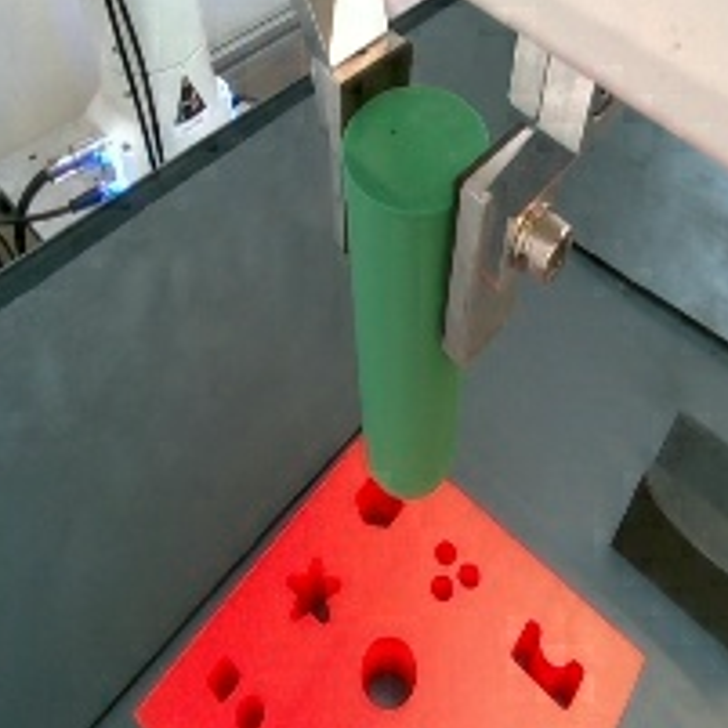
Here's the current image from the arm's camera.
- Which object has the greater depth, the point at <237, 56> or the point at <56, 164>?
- the point at <237, 56>
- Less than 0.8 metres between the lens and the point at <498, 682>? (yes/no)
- yes
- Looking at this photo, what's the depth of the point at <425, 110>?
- 0.134 metres
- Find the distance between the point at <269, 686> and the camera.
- 0.352 metres
